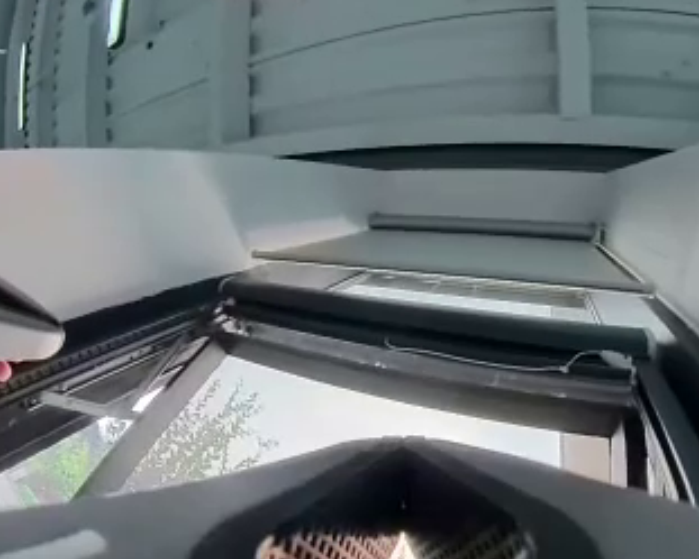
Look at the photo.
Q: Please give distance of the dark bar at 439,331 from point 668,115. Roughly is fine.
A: 1.28 m.
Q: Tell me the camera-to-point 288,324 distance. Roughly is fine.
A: 0.54 m.
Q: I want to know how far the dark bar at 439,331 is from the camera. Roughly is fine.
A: 0.43 m.
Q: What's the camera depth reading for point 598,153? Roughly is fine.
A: 0.90 m.
